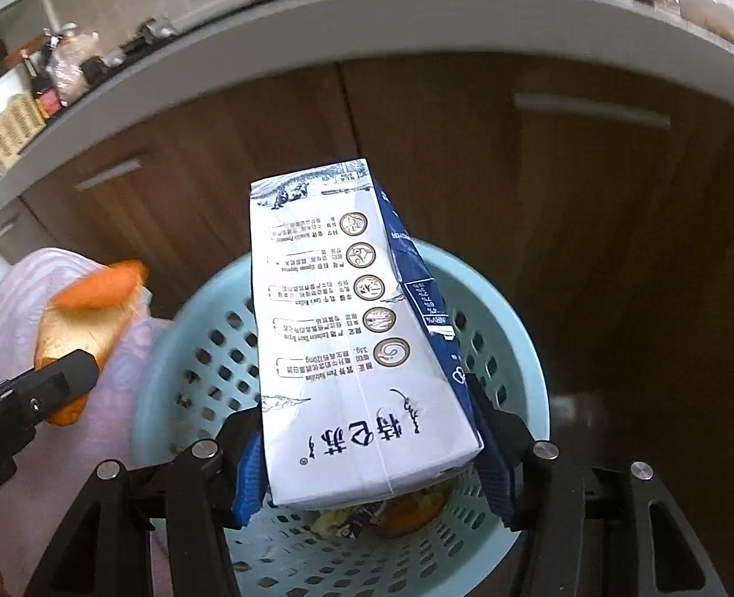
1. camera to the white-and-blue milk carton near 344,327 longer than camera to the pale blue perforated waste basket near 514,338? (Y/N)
N.
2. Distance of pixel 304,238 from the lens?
12.2 cm.
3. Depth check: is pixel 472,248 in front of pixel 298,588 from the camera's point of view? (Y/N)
N.
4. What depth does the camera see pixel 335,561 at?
22.8 cm.
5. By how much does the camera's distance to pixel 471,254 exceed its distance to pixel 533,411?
20.9 cm.
